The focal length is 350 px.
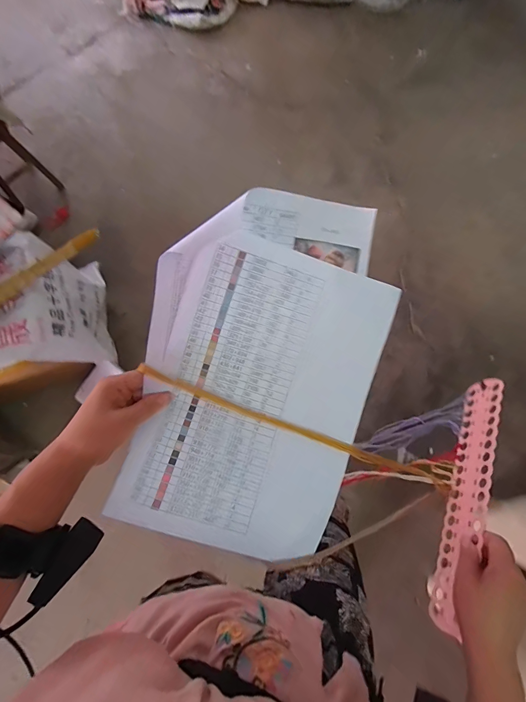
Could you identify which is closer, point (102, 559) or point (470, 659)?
point (470, 659)

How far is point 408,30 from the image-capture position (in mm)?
1693

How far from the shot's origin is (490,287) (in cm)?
126.4

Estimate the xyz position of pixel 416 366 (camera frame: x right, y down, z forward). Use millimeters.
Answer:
(576, 59, 1306)

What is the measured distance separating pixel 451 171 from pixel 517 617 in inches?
62.63

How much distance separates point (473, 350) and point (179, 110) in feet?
5.592

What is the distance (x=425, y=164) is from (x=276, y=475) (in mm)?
1608

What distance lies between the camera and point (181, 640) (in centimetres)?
35.4

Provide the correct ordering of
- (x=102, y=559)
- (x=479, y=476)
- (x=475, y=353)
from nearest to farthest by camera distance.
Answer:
(x=479, y=476) < (x=102, y=559) < (x=475, y=353)

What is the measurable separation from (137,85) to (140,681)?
230.5cm

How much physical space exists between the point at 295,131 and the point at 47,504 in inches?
71.61

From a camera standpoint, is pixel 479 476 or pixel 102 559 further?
pixel 102 559

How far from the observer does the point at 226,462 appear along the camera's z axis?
1.131ft

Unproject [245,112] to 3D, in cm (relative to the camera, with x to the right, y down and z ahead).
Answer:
(-8.4, -113.1, 165.2)

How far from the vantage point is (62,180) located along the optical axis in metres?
1.820

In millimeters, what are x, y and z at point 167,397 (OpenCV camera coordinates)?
(-98, 48, 357)

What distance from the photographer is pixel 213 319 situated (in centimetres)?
34.3

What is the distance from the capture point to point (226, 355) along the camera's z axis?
356 millimetres

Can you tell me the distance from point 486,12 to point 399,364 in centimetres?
184.7

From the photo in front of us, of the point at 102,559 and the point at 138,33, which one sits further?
the point at 138,33

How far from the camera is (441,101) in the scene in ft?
5.115

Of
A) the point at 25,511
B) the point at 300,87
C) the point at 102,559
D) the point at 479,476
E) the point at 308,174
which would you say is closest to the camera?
the point at 25,511

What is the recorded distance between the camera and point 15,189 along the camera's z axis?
160.3cm
